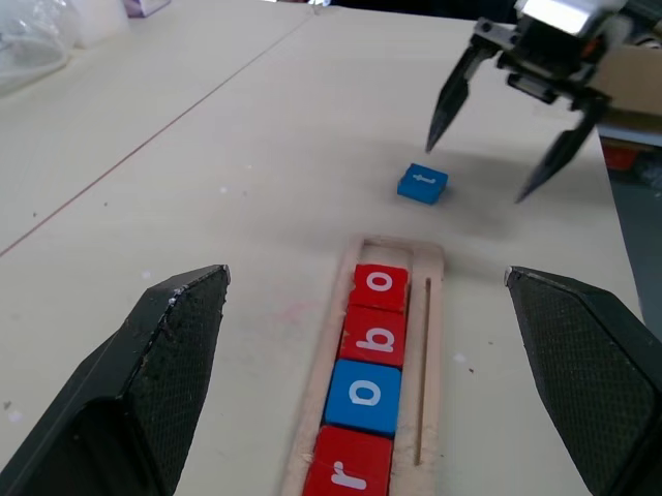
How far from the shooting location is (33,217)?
279 mm

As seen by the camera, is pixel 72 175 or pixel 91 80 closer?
pixel 72 175

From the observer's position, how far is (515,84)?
265 millimetres

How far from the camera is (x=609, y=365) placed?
0.214ft

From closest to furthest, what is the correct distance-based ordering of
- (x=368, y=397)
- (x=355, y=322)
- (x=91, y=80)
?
(x=368, y=397), (x=355, y=322), (x=91, y=80)

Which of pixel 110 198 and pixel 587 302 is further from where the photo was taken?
pixel 110 198

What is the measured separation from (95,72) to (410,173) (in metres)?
0.394

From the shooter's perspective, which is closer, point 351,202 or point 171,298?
point 171,298

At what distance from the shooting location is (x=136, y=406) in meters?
0.059

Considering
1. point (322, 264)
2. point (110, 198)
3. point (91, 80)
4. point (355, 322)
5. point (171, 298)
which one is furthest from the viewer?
point (91, 80)

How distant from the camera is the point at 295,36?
564mm

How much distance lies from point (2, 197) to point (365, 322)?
280 millimetres

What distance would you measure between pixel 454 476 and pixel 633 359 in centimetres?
13.1

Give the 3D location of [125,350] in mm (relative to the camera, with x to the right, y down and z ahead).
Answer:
(-32, 16, 63)

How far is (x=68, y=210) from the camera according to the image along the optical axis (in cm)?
28.6

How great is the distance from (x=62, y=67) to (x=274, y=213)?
374 millimetres

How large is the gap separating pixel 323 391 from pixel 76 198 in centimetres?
23.3

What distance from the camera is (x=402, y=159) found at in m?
0.339

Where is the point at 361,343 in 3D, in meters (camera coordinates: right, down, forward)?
(0.015, 0.048, 0.207)

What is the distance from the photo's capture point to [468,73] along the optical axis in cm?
27.4

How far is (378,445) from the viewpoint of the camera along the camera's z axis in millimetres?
170

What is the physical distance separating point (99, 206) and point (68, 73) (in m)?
0.275

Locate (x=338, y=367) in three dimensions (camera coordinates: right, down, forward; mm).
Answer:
(4, 57, 197)
